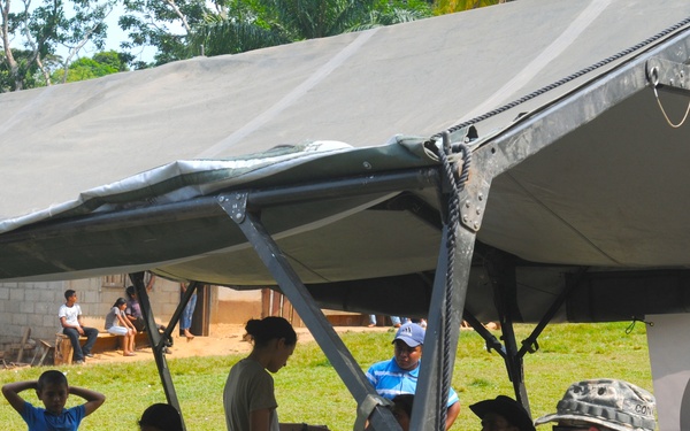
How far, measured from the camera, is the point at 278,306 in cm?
2081

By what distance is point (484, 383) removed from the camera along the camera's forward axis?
41.7 feet

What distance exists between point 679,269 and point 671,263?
136 millimetres

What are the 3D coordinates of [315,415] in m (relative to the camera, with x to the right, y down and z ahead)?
(-0.30, 2.04, 11.30)

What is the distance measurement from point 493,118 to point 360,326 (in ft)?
58.6

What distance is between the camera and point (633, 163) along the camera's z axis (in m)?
4.38

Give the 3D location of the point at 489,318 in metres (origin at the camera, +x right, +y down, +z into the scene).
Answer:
(0.88, 0.63, 6.75)

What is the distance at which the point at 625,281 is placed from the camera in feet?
19.8

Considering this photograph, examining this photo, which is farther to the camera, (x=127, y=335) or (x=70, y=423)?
(x=127, y=335)

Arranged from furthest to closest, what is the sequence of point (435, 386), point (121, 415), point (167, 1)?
point (167, 1) > point (121, 415) > point (435, 386)

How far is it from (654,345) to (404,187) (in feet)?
10.0

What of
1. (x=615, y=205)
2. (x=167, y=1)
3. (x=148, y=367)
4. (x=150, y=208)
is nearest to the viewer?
(x=150, y=208)

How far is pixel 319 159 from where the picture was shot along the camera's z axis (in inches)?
126

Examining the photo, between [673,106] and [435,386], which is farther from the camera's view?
[673,106]

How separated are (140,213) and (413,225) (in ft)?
5.41

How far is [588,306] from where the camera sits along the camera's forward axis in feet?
20.5

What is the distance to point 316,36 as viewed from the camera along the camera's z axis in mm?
27906

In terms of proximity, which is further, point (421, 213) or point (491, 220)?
point (491, 220)

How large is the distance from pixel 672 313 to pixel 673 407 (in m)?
0.51

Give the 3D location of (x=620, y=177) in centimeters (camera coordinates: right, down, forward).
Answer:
(112, -15, 450)

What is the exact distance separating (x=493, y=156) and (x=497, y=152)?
17 millimetres

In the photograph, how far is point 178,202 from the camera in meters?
3.55

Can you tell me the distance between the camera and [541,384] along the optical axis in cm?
1256
